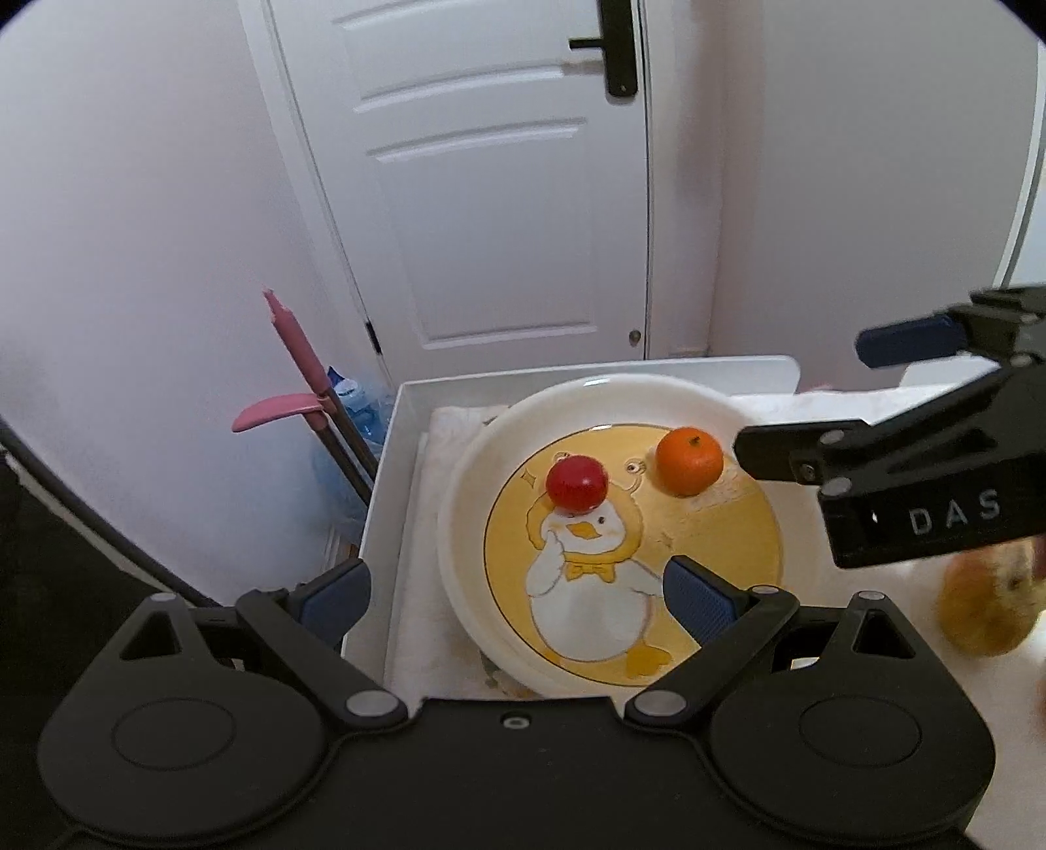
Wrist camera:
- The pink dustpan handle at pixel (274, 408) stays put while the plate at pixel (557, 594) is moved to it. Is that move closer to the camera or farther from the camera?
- Farther.
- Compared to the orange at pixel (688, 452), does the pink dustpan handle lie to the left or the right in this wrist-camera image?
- Left.
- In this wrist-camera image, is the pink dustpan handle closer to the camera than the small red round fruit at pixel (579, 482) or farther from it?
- Farther.
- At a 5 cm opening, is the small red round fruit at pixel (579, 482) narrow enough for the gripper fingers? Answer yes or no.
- Yes.
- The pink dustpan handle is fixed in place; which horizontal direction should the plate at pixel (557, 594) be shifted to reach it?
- Left.
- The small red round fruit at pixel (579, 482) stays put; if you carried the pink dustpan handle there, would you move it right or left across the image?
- Right.
